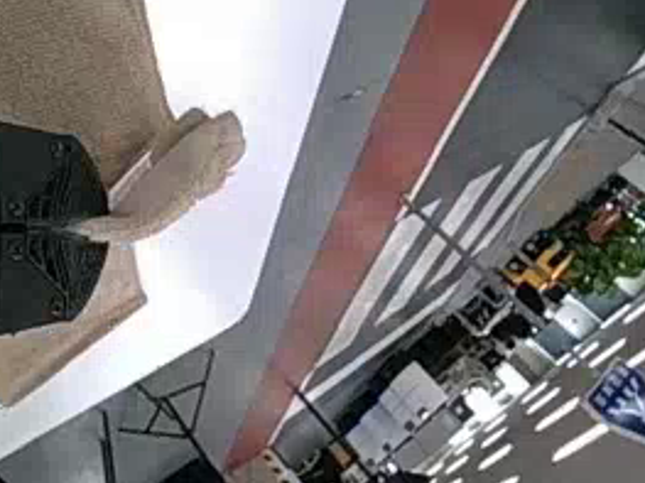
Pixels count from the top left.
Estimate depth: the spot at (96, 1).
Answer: 282 mm
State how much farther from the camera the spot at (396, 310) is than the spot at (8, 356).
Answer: 5908 mm
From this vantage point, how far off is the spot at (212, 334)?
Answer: 756 mm
